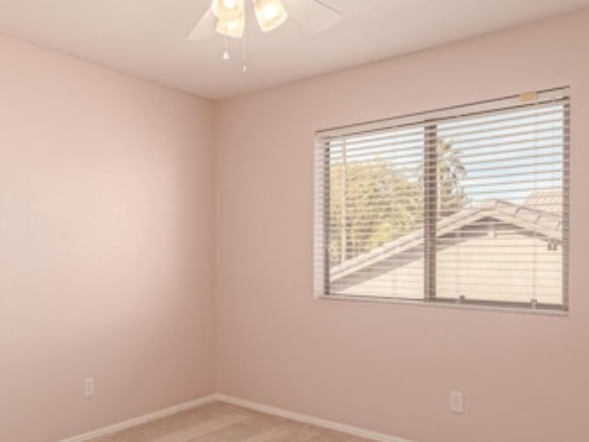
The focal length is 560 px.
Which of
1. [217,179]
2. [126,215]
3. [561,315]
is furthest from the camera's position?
[217,179]

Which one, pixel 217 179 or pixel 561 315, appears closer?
pixel 561 315

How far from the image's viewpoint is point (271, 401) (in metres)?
4.31

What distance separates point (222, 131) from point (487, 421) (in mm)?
2857

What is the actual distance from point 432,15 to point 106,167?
2191 millimetres

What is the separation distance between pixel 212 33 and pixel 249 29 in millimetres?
719

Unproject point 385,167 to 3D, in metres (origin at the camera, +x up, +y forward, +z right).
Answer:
(0.35, 3.98, 0.59)

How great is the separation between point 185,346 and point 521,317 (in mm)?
2386

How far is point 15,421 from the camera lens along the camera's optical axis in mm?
3063

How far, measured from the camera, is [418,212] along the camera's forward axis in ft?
12.6

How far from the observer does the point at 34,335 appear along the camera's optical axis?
10.5ft

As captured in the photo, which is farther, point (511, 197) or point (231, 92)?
point (231, 92)

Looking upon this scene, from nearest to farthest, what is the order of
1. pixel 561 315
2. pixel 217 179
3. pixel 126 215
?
pixel 561 315 < pixel 126 215 < pixel 217 179

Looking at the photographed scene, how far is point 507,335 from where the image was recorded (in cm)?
342

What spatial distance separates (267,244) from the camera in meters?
4.39

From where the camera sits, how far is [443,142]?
12.4 ft

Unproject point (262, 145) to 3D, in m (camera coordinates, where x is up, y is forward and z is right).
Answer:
(0.58, 4.45, -0.28)

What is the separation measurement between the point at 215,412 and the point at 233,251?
50.8 inches

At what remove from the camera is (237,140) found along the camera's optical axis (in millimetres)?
4600

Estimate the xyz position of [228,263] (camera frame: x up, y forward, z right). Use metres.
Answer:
(-0.36, 4.61, -0.56)

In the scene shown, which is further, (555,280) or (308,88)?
(308,88)

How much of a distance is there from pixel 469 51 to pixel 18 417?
11.4 feet

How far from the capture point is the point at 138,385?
12.9ft
